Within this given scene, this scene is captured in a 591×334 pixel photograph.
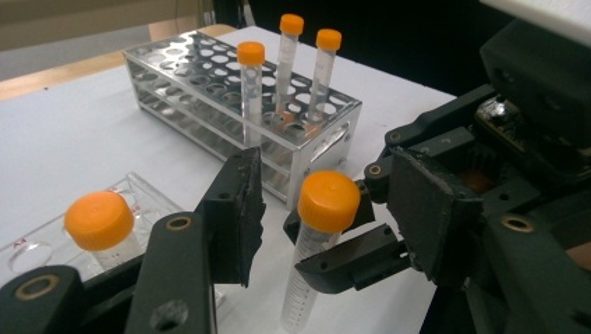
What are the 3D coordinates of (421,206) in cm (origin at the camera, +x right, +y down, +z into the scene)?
(3.4, 1.1, 8.1)

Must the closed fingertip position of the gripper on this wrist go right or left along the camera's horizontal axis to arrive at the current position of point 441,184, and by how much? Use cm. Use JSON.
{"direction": "right", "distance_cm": 2.5}

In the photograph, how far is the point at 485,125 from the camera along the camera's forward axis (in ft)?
0.437

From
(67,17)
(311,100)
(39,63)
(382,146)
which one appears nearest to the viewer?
(311,100)

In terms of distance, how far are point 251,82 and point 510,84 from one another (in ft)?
0.554

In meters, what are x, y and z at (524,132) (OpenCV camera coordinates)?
(0.093, -0.014, 0.122)

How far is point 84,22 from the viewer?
1365 millimetres

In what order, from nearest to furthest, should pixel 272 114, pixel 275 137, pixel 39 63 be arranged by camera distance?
pixel 275 137
pixel 272 114
pixel 39 63

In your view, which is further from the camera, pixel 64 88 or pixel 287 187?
pixel 64 88

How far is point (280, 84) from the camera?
0.298 m

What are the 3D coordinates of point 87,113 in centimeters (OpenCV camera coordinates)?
(-24.9, -6.4, 35.8)

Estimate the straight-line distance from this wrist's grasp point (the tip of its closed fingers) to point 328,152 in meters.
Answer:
0.168

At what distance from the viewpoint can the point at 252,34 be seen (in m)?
0.602

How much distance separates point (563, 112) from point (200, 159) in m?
0.287

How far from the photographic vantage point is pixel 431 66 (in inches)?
40.66

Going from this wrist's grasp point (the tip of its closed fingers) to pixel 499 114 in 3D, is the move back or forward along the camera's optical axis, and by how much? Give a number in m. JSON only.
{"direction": "forward", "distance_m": 0.020}

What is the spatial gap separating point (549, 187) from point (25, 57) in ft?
8.405

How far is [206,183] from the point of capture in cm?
29.2

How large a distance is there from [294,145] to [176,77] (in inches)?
5.93

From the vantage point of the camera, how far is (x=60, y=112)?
1.163 feet

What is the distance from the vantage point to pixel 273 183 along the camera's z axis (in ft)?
0.909

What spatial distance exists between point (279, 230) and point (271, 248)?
0.019 metres

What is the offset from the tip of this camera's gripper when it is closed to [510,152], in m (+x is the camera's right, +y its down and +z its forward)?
(0.078, -0.008, 0.011)

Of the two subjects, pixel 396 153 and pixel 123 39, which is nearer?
pixel 396 153

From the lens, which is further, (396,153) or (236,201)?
(396,153)

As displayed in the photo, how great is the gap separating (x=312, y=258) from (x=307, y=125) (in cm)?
14.9

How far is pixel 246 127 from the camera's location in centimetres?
26.0
